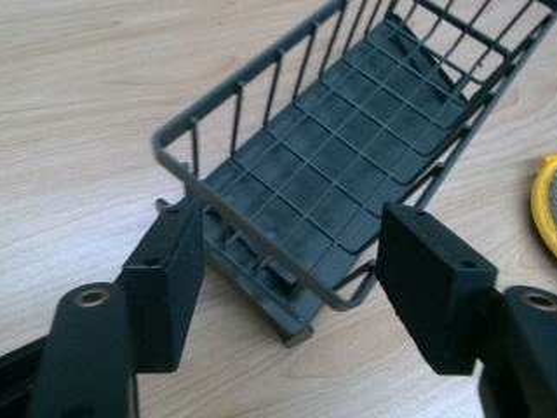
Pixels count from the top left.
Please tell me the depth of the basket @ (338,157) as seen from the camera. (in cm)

Approximately 26.3 cm.

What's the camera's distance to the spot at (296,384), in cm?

Approximately 20.4 cm.

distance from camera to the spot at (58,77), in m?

Approximately 0.258 m.

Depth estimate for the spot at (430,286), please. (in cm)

Approximately 8.1 cm.

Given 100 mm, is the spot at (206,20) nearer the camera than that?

No.

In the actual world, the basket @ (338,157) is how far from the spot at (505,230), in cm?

Approximately 12.8 cm.

